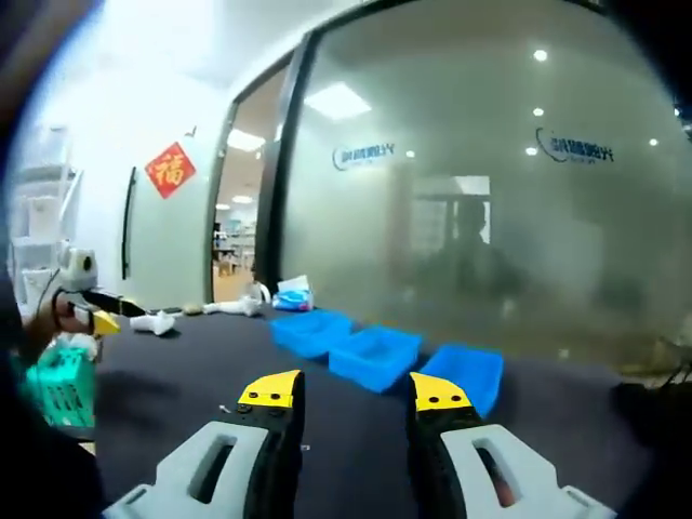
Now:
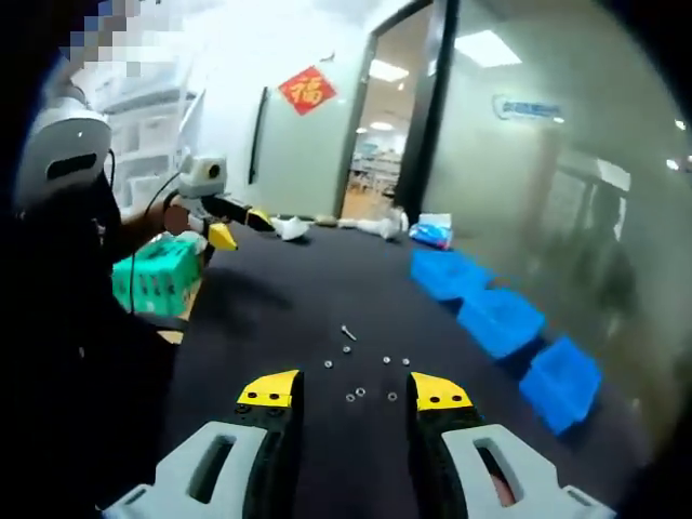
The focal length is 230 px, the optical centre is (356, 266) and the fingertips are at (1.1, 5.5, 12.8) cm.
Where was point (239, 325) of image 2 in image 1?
[140, 420]
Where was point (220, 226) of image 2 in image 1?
[101, 313]
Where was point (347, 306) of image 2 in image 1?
[226, 386]
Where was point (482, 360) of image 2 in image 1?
[368, 397]
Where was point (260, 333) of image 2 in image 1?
[158, 424]
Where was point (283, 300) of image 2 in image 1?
[170, 391]
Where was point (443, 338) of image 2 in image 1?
[320, 392]
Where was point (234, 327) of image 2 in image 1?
[136, 422]
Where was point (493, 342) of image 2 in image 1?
[371, 379]
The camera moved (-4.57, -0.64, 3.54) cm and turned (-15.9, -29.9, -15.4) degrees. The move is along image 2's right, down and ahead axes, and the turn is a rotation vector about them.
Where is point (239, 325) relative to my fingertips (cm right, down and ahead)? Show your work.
In image 1: (140, 420)
Lens distortion: too large to triangulate
Depth ≈ 25.9 cm
Right of the camera ≈ -15.0 cm
Down from the camera ≈ 7.6 cm
Offset = (right, down, depth) - fingertips = (-15.0, 7.6, 25.9) - (1.1, 5.5, 12.8) = (-16.1, 2.1, 13.1) cm
Between the fingers? no
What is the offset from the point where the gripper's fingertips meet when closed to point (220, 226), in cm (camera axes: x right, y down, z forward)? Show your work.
In image 1: (101, 313)
Lens distortion: too large to triangulate
Depth ≈ 26.4 cm
Right of the camera ≈ -18.3 cm
Down from the camera ≈ -5.4 cm
Offset = (right, down, depth) - fingertips = (-18.3, -5.4, 26.4) - (1.1, 5.5, 12.8) = (-19.4, -10.9, 13.6) cm
Between the fingers? no
